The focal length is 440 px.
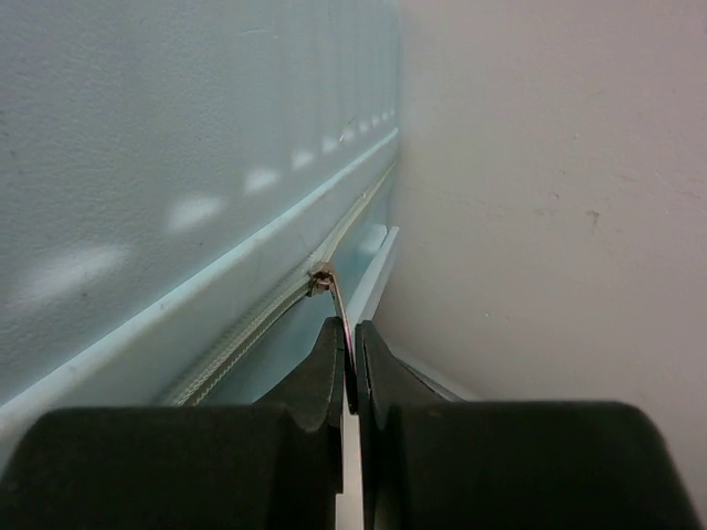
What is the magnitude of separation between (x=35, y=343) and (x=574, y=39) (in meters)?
0.275

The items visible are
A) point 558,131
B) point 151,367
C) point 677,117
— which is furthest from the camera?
point 558,131

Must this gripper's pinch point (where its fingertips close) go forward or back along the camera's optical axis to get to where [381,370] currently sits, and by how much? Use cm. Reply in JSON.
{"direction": "back", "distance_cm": 4.9}

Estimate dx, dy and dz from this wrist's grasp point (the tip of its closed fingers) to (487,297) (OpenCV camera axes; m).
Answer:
(0.093, 0.001, 0.152)

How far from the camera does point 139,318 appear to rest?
3.71 inches

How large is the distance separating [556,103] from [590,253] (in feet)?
0.291

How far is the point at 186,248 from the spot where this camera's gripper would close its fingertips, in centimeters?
6.2

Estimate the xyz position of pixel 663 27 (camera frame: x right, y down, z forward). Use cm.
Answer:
(14.7, -11.4, 20.7)

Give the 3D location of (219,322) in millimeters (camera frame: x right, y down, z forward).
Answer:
(-37, 15, 117)

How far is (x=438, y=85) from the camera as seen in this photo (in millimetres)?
303

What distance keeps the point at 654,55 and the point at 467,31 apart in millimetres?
113

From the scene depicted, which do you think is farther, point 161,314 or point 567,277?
point 567,277

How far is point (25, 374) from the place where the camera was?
0.238ft

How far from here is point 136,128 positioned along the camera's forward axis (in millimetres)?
91

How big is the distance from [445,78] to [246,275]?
0.764 ft

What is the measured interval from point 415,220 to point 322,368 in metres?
0.246

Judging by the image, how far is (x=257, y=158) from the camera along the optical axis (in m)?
0.133

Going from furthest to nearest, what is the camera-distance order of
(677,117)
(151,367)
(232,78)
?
1. (677,117)
2. (232,78)
3. (151,367)

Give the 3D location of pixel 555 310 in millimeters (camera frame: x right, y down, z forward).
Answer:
(123, 28, 269)

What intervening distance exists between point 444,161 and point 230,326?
23.0 centimetres

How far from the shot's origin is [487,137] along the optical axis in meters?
0.283

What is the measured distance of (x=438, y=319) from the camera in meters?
0.336

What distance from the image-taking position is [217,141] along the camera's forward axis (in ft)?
0.378

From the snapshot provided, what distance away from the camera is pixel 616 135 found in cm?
22.9

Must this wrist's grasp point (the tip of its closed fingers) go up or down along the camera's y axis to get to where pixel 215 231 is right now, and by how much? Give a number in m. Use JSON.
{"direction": "up", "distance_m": 0.031}

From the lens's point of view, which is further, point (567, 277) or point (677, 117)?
point (567, 277)
